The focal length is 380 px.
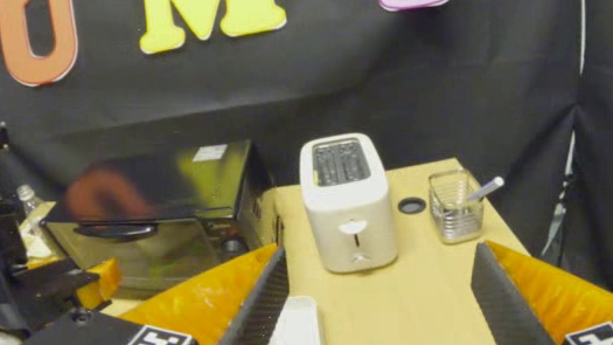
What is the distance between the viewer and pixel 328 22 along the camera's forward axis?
28.98 inches

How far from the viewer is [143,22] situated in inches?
29.69

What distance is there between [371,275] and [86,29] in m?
0.88

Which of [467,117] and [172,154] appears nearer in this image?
[172,154]

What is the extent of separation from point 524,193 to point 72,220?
1102 mm

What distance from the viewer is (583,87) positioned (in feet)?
2.43

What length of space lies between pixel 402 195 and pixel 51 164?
0.94 meters

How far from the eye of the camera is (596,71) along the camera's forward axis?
0.67m

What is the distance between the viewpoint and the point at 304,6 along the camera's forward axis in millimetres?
724

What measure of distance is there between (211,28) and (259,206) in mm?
481

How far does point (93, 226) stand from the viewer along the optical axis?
19.16 inches

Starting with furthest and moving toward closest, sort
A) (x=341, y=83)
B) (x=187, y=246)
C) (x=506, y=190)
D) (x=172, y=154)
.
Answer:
(x=506, y=190) → (x=341, y=83) → (x=172, y=154) → (x=187, y=246)

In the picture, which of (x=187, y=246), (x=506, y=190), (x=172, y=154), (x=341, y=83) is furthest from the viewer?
(x=506, y=190)

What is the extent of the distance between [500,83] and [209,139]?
2.370ft

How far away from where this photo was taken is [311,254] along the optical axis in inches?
24.22

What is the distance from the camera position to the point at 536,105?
31.85 inches

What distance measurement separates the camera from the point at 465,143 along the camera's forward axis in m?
0.87

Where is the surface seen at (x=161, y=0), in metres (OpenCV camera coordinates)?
(-0.354, -0.425, 0.735)

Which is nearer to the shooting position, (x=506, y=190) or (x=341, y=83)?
(x=341, y=83)

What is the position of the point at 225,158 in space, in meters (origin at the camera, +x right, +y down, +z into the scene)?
(-0.129, -0.022, 0.589)

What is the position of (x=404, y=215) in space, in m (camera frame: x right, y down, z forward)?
(0.171, 0.091, 0.649)

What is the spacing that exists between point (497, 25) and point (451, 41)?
0.428 ft
